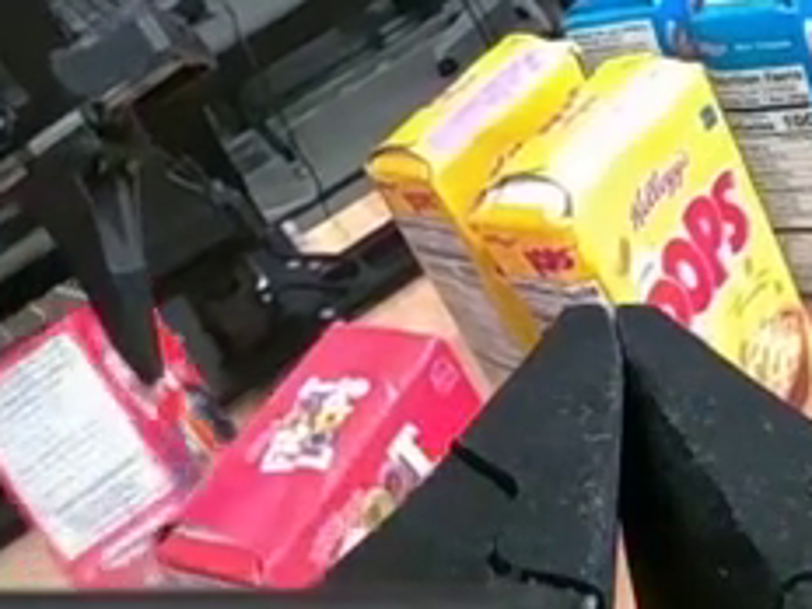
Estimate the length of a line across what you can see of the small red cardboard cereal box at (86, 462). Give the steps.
Real size: about 5.5 cm
Endpoints: (18, 510), (177, 400)
Size in the image = sqrt((177 - 18)^2 + (510 - 400)^2) = 193 px
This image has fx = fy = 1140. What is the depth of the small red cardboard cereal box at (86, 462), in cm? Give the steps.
Depth = focal length * real size / size in the image = 1140 * 5.5 / 193 = 32.5 cm
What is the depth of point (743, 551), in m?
0.065
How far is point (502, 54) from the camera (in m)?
0.391
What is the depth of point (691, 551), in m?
0.076
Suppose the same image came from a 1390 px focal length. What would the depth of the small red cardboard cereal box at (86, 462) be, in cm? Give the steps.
Depth = focal length * real size / size in the image = 1390 * 5.5 / 193 = 39.6 cm
